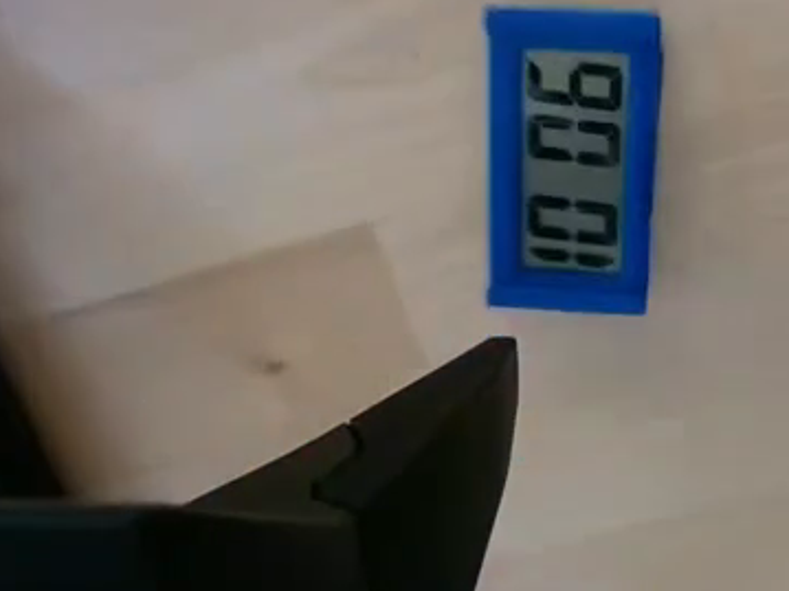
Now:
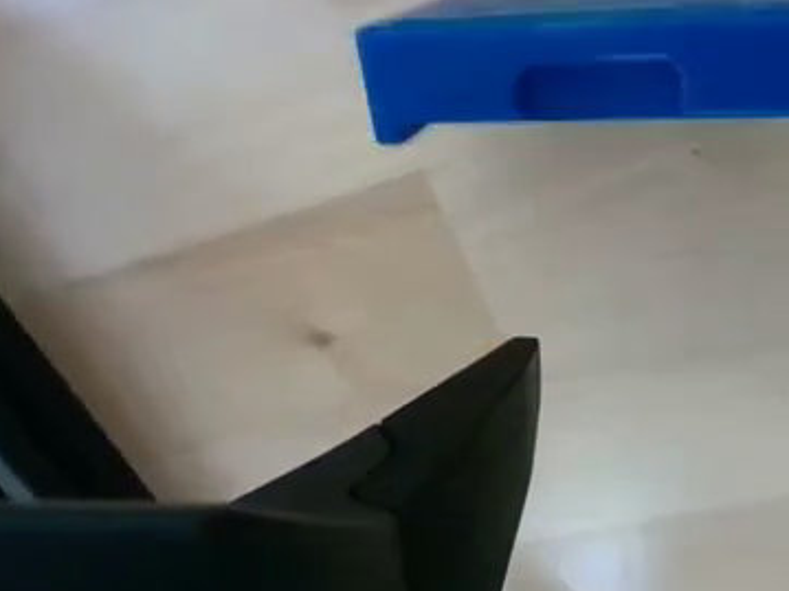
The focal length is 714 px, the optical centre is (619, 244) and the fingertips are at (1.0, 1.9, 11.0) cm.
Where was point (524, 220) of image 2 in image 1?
[451, 265]
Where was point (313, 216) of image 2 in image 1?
[275, 256]
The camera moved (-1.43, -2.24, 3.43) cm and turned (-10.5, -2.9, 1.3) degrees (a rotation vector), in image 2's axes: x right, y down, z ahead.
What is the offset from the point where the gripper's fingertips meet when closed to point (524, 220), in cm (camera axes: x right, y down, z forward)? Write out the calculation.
Match in image 1: (451, 265)
Lens distortion: small
With the camera's turn undone = (451, 265) rotated by (10.5, 2.9, -1.3) degrees = (486, 137)
Disparity in y = 137 − 220 = -83 px
Pixels from centre = 137 − 244 = -107 px
Depth = (focal length × move down − pixels from centre × move ahead) / disparity = (714 × (-2.24) − (-107) × 3.43) / (-83) = (-1599.36 − (-367.01)) / (-83) = -1232.35 / (-83) = 14.8 cm
Right of the camera = (x − centre x) × depth / focal length = (524 − 619) × 14.8 / 714 = -2.0 cm
Down from the camera = (y − centre y) × depth / focal length = (220 − 244) × 14.8 / 714 = -0.5 cm
From the fingertips = (right, down, depth) − fingertips = (-2.0, -0.5, 14.8) − (1.0, 1.9, 11.0) = (-3.0, -2.4, 3.8) cm
Is that point where the fingertips would close? no
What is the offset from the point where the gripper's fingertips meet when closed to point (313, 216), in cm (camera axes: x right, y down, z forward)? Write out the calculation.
Match in image 1: (275, 256)
Lens distortion: small
With the camera's turn undone = (275, 256) rotated by (10.5, 2.9, -1.3) degrees = (313, 133)
Disparity in y = 133 − 216 = -83 px
Pixels from centre = 133 − 244 = -111 px
Depth = (focal length × move down − pixels from centre × move ahead) / disparity = (714 × (-2.24) − (-111) × 3.43) / (-83) = (-1599.36 − (-380.73)) / (-83) = -1218.63 / (-83) = 14.7 cm
Right of the camera = (x − centre x) × depth / focal length = (313 − 619) × 14.7 / 714 = -6.3 cm
Down from the camera = (y − centre y) × depth / focal length = (216 − 244) × 14.7 / 714 = -0.6 cm
From the fingertips = (right, down, depth) − fingertips = (-6.3, -0.6, 14.7) − (1.0, 1.9, 11.0) = (-7.3, -2.5, 3.7) cm
Is that point where the fingertips would close? no
